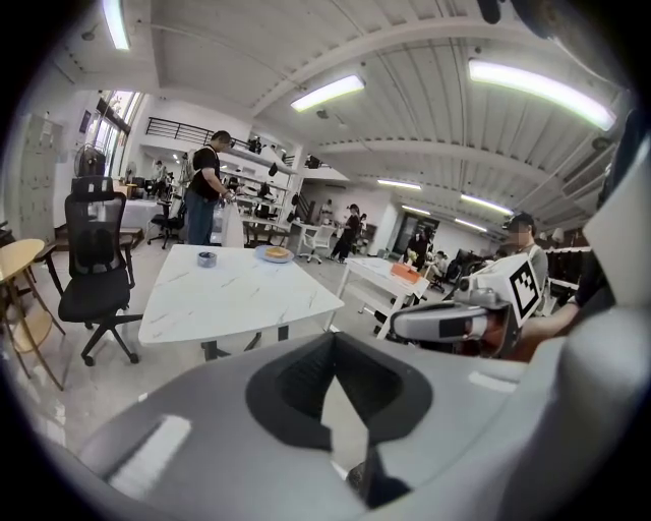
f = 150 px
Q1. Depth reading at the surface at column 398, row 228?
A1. 601 centimeters.

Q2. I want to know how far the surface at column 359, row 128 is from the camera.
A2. Approximately 242 centimeters.

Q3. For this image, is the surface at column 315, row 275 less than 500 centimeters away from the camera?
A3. yes

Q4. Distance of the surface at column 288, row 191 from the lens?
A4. 352 centimeters or so.

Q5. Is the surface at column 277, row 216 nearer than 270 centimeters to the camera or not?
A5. no

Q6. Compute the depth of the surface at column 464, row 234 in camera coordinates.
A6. The camera is 466 centimeters from the surface at column 464, row 234.

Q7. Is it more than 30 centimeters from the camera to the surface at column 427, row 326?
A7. no

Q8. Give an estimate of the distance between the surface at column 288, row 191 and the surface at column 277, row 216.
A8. My estimate is 79 centimeters.

